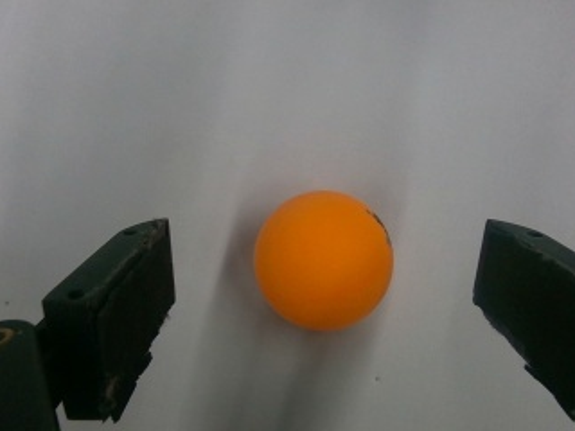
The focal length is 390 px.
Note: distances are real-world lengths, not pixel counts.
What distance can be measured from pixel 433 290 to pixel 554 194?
0.191ft

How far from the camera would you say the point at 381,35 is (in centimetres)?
14.4

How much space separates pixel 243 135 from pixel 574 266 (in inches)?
4.13

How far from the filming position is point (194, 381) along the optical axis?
0.440ft

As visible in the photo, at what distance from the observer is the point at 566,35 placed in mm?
147

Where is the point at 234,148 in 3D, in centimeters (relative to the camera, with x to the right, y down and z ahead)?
(-1.9, -2.4, 14.0)

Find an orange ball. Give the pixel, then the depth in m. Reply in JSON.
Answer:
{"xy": [324, 261], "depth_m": 0.101}

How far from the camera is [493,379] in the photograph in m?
0.138

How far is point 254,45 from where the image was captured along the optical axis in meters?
0.143

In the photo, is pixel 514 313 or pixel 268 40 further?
pixel 268 40

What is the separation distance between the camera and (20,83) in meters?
0.138

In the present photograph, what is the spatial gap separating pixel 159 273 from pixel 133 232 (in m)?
0.011

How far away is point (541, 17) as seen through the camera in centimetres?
14.7

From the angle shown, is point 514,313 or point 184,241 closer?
point 514,313

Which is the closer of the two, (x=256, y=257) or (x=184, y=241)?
(x=256, y=257)

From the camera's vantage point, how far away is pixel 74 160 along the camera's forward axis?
0.450 ft

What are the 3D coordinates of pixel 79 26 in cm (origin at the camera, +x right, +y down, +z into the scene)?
(-7.5, -6.8, 14.0)

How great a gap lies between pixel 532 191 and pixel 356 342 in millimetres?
86
